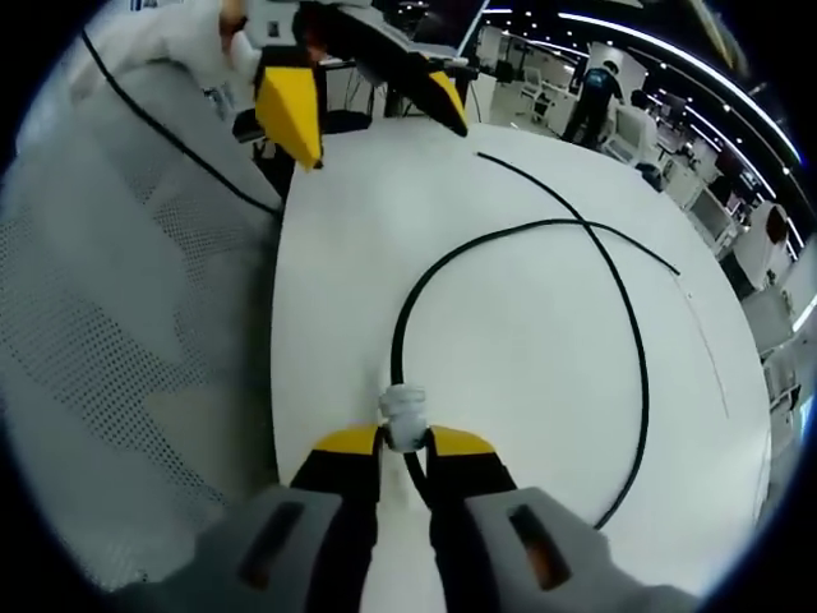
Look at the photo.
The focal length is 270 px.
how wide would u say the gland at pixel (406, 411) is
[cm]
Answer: 1.9cm
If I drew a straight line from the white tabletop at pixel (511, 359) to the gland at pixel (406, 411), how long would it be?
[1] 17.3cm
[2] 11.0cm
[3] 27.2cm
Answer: [2]
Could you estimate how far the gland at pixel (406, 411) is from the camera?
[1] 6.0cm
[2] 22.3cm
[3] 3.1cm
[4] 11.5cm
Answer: [4]
